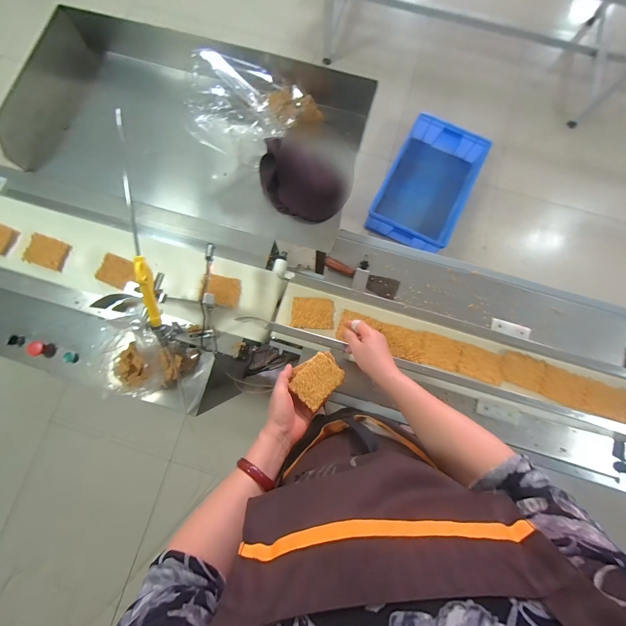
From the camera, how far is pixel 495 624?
6.36 inches

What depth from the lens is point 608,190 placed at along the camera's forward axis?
1.473m

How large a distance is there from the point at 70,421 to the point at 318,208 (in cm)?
149.3

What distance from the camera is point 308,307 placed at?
0.627m

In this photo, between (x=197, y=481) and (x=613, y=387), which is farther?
(x=197, y=481)

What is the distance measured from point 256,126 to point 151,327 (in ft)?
1.748

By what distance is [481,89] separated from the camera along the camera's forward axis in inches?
63.23

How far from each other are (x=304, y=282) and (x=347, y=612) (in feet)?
1.735

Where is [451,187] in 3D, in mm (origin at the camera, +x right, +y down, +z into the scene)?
(740, -670, 1487)

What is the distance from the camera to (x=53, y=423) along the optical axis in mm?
1221

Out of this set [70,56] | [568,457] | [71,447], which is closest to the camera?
[568,457]

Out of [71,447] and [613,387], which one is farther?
[71,447]

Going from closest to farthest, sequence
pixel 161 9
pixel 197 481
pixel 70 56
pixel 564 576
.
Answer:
pixel 564 576, pixel 70 56, pixel 197 481, pixel 161 9

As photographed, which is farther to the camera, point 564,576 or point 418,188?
point 418,188

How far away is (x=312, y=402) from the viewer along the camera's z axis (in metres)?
0.503

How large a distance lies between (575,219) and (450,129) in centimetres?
88.1

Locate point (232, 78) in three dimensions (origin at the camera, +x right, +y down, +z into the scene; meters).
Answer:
(-0.169, -0.493, 0.583)

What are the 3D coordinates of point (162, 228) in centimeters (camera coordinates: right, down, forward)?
(-36.0, -20.2, 66.4)

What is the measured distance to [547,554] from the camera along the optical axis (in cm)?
18.7

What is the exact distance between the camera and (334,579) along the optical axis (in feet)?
0.612

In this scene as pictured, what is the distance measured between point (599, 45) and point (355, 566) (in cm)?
253.8

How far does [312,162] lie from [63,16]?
0.747 metres

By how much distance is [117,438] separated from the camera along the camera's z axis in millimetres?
1509
